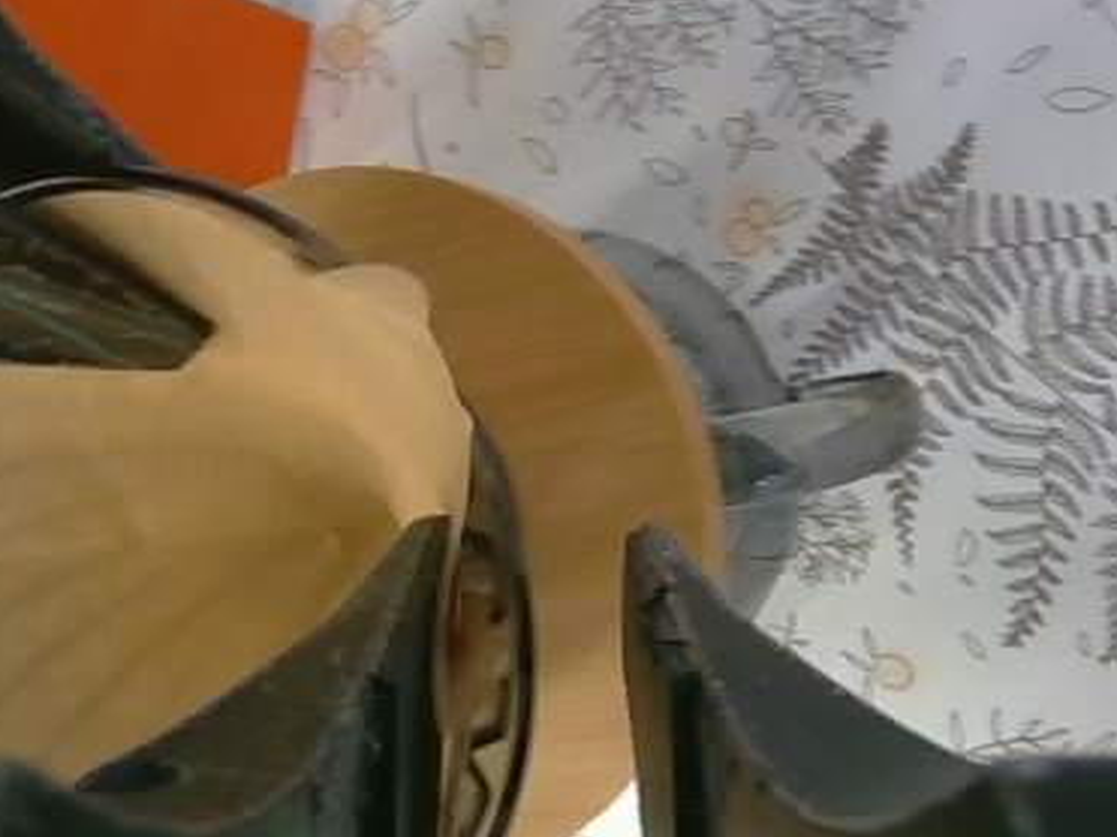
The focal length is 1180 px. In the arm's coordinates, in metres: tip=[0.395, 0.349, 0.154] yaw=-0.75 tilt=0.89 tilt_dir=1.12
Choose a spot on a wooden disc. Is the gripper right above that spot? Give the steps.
Wooden disc: at (561, 359)
Spot straight below the gripper: (535, 549)
Error right in the image ~ -0.006 m (measured in the arm's xy plane; from this camera angle, the point appears right of the landing spot)
Error up in the image ~ 0.024 m
Image right, in the arm's axes = (cos(yaw), sin(yaw)) = (cos(-0.75), sin(-0.75)) = (0.732, -0.682)
Image up, in the arm's axes = (-sin(yaw), cos(yaw)) = (0.682, 0.732)
Move = error right * image right + error up * image up = -0.006 * (0.732, -0.682) + 0.024 * (0.682, 0.732) = (0.012, 0.022) m
Goal = tip + move = (0.395, 0.349) + (0.012, 0.022) = (0.407, 0.371) m
Distance to move = sqrt(0.012**2 + 0.022**2) = 0.025 m
Lined up (within 0.02 m)? 0.025 >= 0.02, so no
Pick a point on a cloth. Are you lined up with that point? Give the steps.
Cloth: at (1049, 37)
Spot straight below the gripper: (535, 549)
Error right in the image ~ 0.068 m
Error up in the image ~ 0.091 m
Image right, in the arm's axes = (cos(yaw), sin(yaw)) = (cos(-0.75), sin(-0.75)) = (0.732, -0.682)
Image up, in the arm's axes = (-sin(yaw), cos(yaw)) = (0.682, 0.732)
Move = error right * image right + error up * image up = 0.068 * (0.732, -0.682) + 0.091 * (0.682, 0.732) = (0.112, 0.020) m
Goal = tip + move = (0.395, 0.349) + (0.112, 0.020) = (0.507, 0.369) m
Distance to move = sqrt(0.112**2 + 0.020**2) = 0.114 m
Lined up (within 0.02 m)? 0.114 >= 0.02, so no
